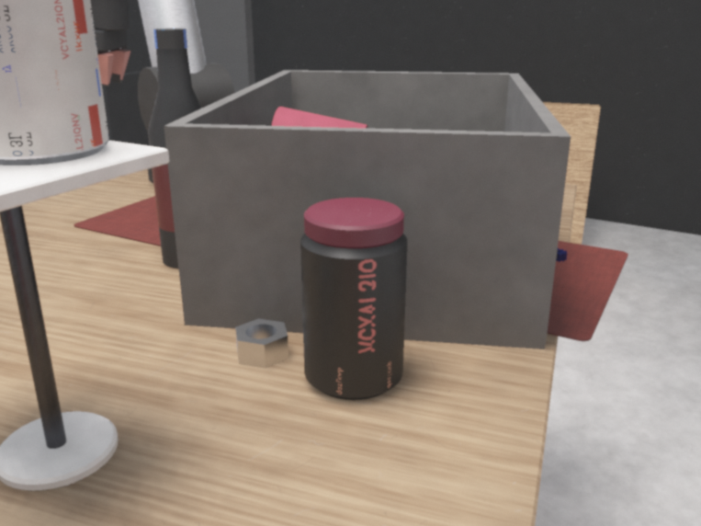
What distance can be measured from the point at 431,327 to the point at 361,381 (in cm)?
10.7

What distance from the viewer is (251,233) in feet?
1.742

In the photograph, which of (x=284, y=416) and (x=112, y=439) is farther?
(x=284, y=416)

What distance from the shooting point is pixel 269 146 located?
1.648ft

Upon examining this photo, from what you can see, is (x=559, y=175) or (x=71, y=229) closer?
(x=559, y=175)

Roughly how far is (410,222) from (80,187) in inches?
10.40

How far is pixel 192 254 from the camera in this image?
1.789 ft

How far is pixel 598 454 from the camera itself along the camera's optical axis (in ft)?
4.739

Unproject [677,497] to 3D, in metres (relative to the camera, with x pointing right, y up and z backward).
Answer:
(0.646, -0.462, -1.324)

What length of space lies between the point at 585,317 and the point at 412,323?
0.159m

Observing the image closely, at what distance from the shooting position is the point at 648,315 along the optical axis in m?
2.063

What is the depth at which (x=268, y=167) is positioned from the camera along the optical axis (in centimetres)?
50.9

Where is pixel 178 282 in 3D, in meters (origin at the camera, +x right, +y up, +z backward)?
(-0.169, -0.019, -0.656)

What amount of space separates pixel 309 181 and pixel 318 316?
117 millimetres

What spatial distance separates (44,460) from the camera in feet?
1.294

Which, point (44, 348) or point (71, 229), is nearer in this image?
point (44, 348)

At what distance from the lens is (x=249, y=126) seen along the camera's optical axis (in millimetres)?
506

